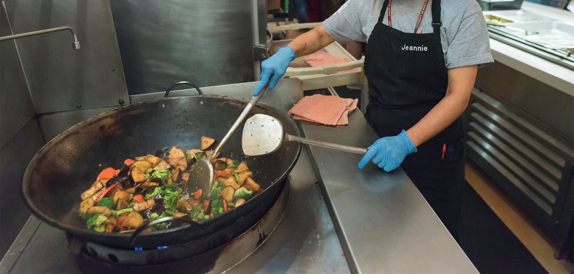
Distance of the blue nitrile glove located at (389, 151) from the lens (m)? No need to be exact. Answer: Around 0.97 metres.
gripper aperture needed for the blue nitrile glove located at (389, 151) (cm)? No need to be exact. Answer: Around 8 centimetres.
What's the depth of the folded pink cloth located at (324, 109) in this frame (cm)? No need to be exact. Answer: Around 125 centimetres.
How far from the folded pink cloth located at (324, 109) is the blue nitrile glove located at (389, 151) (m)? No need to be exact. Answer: Around 0.33 metres.
